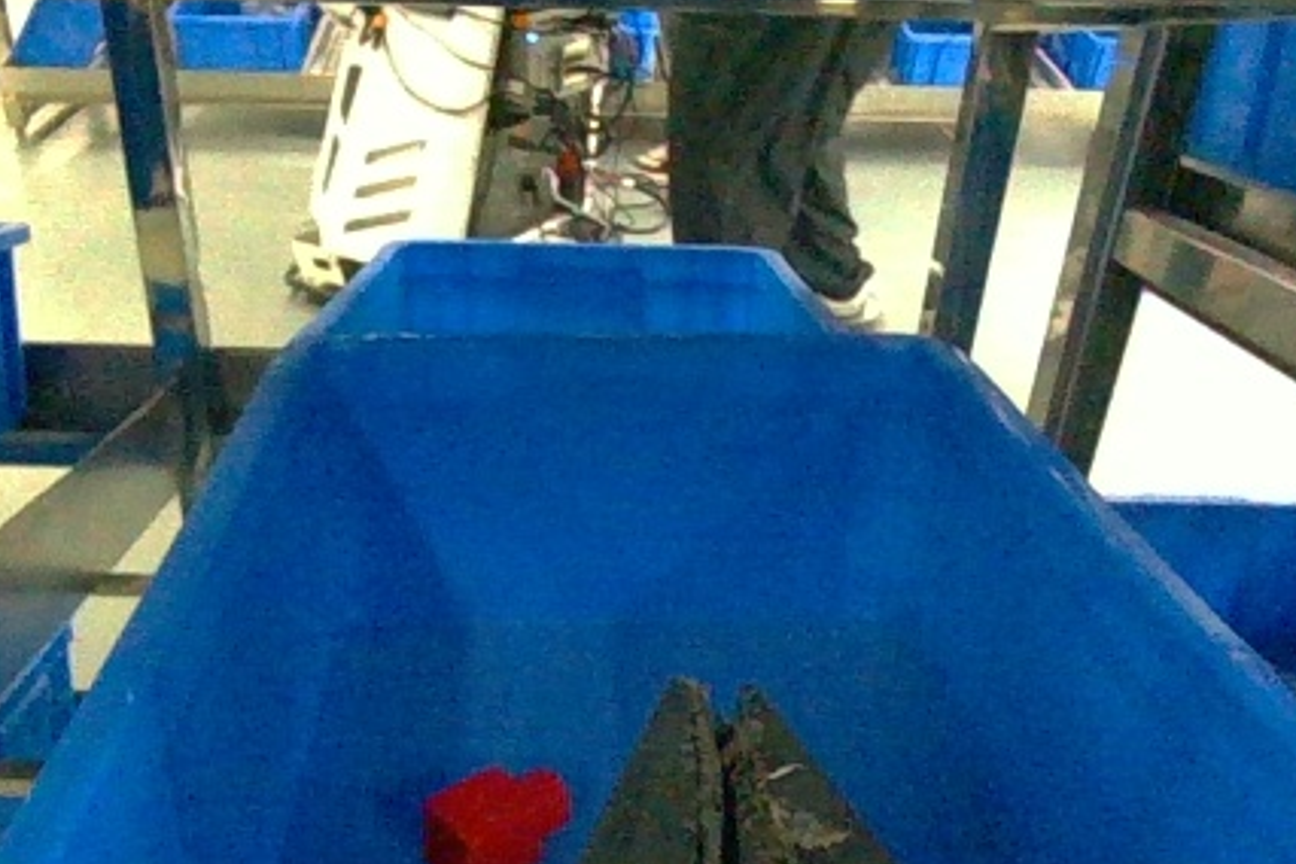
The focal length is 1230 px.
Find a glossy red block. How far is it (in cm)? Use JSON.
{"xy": [497, 822], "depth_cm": 48.0}
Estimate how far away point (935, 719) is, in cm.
58.2
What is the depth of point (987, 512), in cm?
52.4
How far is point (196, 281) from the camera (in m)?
1.032
